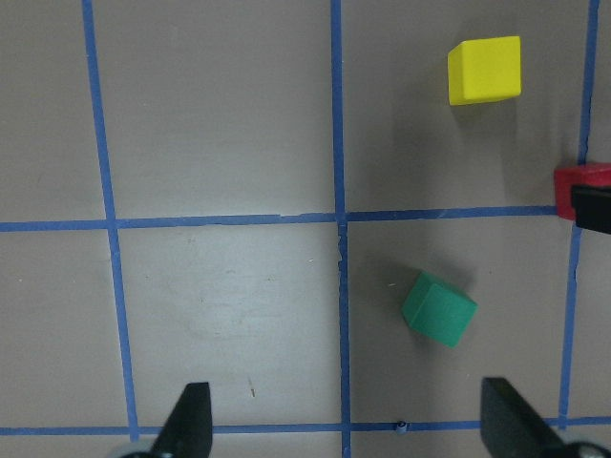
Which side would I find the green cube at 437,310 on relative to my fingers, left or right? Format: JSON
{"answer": "right"}
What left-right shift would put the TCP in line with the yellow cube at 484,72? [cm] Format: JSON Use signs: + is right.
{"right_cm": 13.8}
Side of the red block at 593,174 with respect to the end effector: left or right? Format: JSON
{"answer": "right"}
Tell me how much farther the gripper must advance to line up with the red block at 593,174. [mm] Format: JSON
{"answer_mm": 248}
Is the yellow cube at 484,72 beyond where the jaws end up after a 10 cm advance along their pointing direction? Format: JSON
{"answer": true}
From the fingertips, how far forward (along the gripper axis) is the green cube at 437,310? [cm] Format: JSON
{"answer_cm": 25.7}
